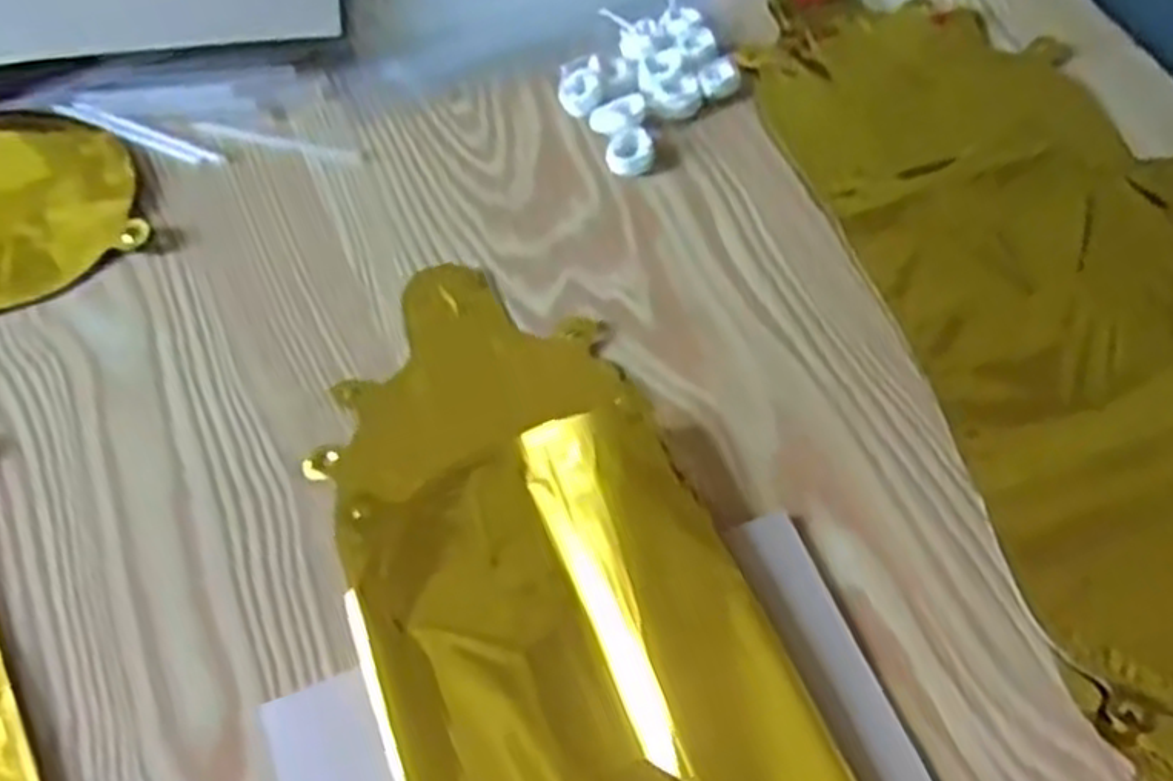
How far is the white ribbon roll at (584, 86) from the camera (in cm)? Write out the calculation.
Edges: (582, 57), (582, 118)
True size: about 2.8 cm
Apparent size = 118 - 57 = 61 px
Focal length: about 1010 px
Distance = focal length * true size / apparent size = 1010 * 2.8 / 61 = 46.4 cm
